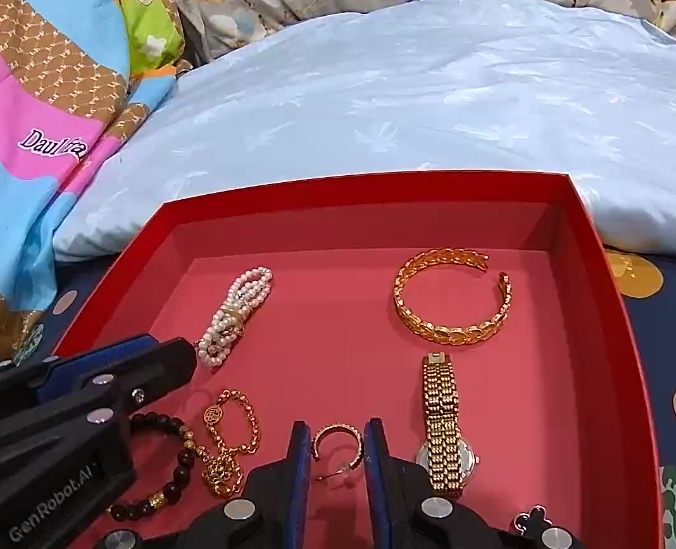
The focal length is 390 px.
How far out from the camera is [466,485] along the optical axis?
0.119 meters

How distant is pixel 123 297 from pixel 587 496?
244 millimetres

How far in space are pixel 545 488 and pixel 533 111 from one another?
27.1 centimetres

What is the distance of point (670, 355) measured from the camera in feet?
0.433

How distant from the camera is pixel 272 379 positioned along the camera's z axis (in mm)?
174

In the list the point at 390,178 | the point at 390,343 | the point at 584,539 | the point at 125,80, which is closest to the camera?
the point at 584,539

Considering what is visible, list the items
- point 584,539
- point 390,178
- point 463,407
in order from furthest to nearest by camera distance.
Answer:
point 390,178 → point 463,407 → point 584,539

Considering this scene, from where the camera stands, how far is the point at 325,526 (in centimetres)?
11.9

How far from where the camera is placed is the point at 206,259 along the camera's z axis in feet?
0.844

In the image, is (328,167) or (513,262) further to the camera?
(328,167)

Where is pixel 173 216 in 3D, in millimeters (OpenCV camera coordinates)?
(-107, -41, 241)

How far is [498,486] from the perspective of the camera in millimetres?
116

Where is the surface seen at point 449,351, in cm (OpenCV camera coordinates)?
(4.9, 3.3, 16.4)

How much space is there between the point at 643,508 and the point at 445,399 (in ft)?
0.276

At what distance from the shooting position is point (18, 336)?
270 millimetres

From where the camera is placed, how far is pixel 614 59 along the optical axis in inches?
16.84

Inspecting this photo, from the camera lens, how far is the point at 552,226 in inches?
7.19

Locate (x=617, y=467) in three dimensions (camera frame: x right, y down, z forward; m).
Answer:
(0.085, 0.054, 0.085)

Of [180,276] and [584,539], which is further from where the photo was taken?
[180,276]

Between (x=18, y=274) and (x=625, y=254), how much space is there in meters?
0.462

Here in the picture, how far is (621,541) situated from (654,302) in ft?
0.448

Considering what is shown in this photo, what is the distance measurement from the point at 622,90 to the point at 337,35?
21.22 inches

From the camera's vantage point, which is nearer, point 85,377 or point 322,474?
point 85,377
